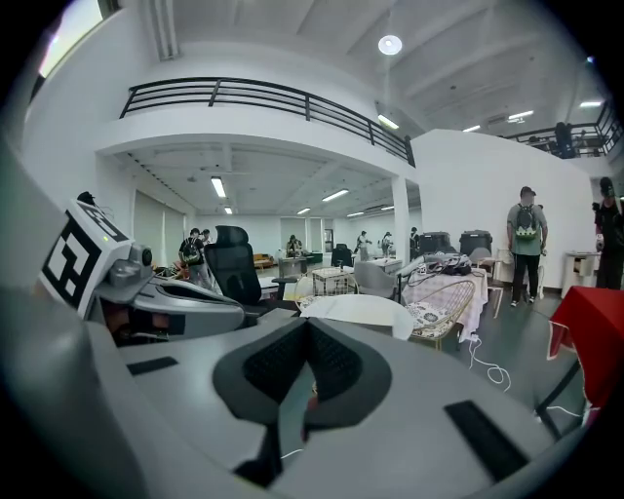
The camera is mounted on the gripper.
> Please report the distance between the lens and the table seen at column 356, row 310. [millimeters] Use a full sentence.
The z-distance from the camera to the table seen at column 356, row 310 is 524 millimeters.
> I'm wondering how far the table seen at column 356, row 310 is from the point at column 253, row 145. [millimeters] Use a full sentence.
The point at column 253, row 145 and the table seen at column 356, row 310 sit about 2677 millimeters from each other.
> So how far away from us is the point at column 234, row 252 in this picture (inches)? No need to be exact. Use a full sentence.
The distance between the lens and the point at column 234, row 252 is 44 inches.
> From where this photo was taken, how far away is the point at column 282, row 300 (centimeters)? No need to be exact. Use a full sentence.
The z-distance from the camera to the point at column 282, row 300 is 130 centimeters.
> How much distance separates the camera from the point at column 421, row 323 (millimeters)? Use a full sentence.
The range from the camera to the point at column 421, row 323 is 741 millimeters.
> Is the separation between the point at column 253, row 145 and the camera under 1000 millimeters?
nope
